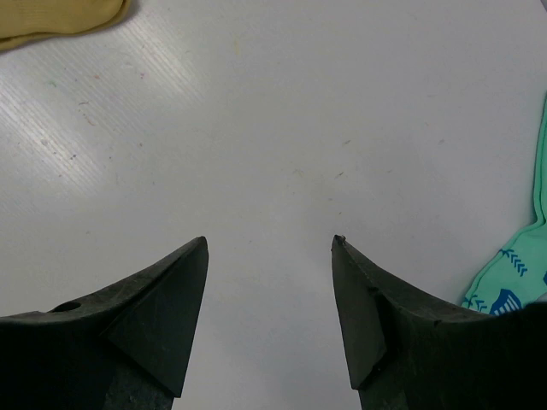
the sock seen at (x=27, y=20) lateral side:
Left.
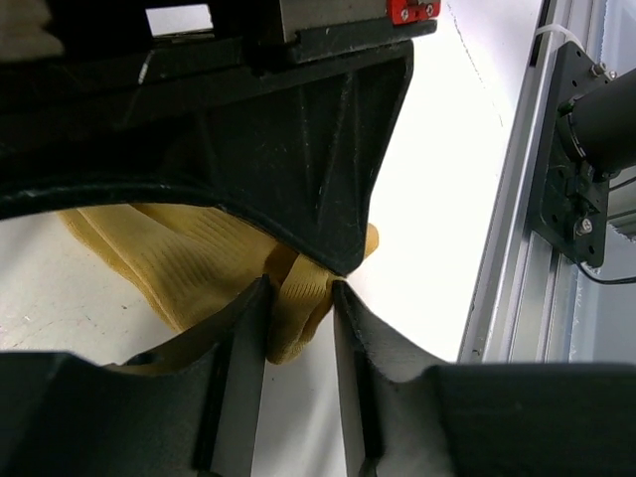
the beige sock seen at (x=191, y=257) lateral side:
Left.
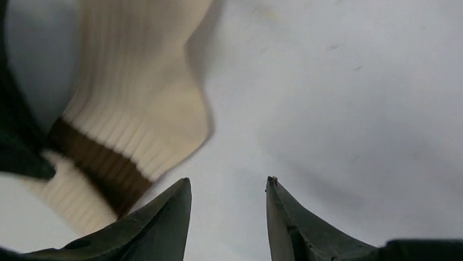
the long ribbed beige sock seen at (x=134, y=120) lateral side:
Left.
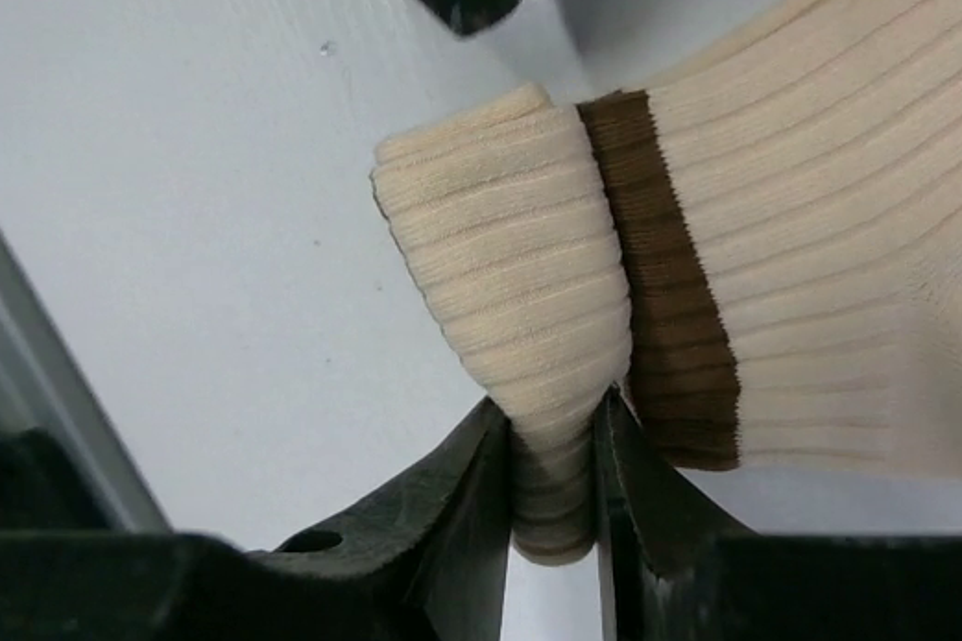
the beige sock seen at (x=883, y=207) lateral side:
Right.
